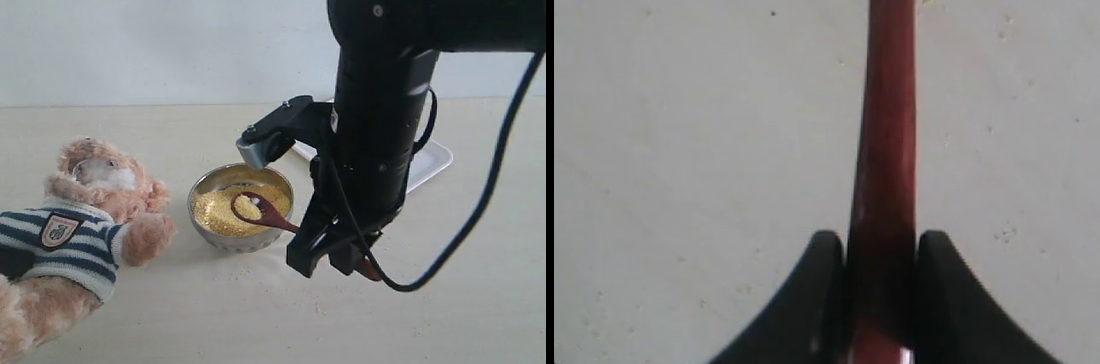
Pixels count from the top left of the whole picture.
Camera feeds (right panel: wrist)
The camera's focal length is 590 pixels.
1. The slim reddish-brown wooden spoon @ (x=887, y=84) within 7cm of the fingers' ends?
yep
